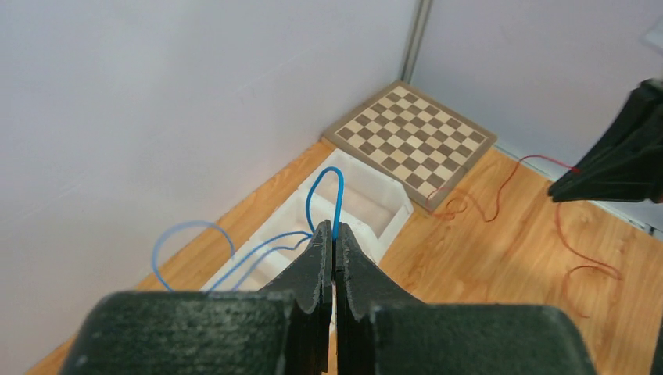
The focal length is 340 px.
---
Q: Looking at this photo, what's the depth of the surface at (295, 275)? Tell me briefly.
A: Its depth is about 0.088 m.
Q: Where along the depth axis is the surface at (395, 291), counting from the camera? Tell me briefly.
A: The depth is 0.079 m.
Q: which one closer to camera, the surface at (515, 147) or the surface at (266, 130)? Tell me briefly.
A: The surface at (266, 130), it seems.
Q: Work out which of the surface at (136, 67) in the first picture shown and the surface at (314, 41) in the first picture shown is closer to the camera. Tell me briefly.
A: That's the surface at (136, 67) in the first picture shown.
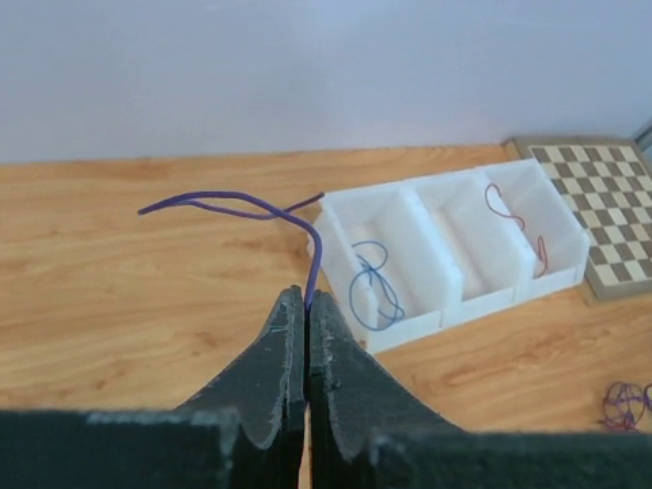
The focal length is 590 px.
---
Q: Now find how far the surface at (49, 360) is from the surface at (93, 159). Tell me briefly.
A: ~0.245 m
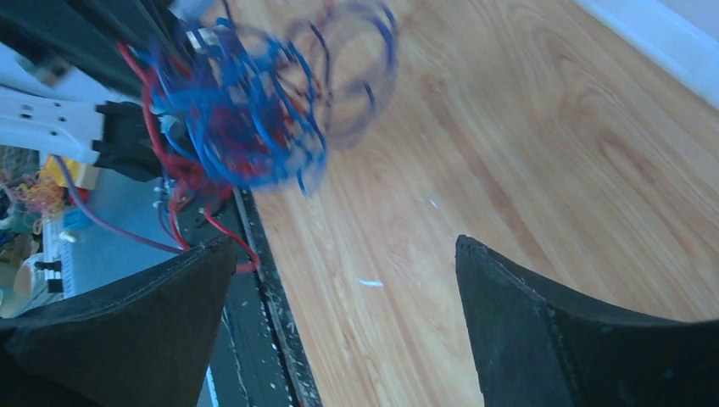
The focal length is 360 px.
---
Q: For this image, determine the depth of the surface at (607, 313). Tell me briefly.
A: 0.070 m or so.
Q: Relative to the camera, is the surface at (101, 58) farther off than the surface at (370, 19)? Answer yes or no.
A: no
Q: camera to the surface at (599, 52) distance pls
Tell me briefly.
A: Maybe 0.303 m.
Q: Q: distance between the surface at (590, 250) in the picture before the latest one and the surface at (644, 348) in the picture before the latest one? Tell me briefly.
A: About 0.154 m, straight-line.
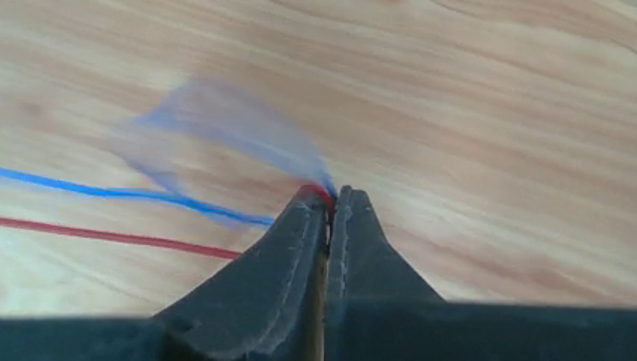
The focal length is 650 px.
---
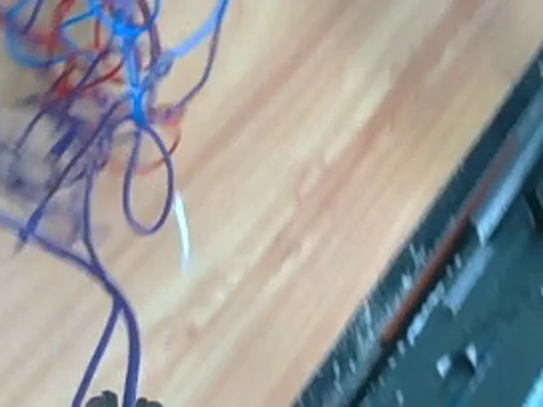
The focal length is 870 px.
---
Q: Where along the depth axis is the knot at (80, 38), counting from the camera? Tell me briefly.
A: 0.357 m from the camera.
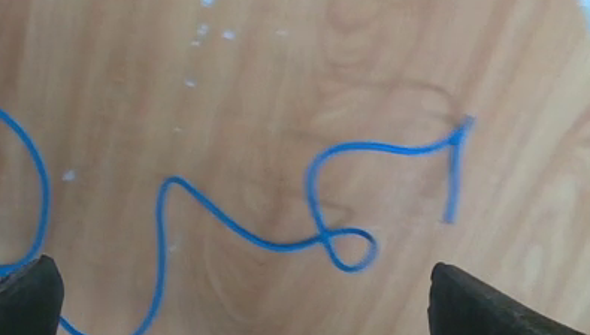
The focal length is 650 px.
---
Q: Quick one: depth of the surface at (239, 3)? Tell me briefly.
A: That's 0.187 m.
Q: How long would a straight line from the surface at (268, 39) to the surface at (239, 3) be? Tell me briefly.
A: It's about 0.013 m.
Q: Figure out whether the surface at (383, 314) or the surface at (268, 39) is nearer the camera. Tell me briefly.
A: The surface at (268, 39), it seems.
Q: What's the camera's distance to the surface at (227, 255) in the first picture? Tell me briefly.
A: Somewhere near 0.588 m.
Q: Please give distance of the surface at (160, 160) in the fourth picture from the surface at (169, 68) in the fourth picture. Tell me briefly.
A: Just about 0.045 m.
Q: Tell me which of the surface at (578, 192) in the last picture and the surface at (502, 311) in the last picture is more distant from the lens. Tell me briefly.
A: The surface at (578, 192) in the last picture is further.
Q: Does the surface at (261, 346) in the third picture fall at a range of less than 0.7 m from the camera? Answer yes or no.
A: yes
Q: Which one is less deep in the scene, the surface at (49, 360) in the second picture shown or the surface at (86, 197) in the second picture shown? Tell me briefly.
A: That would be the surface at (49, 360) in the second picture shown.
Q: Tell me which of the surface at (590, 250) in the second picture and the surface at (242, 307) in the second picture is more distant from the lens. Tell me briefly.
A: The surface at (590, 250) in the second picture is farther.
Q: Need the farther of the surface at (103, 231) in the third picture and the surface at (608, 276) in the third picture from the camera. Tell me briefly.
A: The surface at (103, 231) in the third picture.
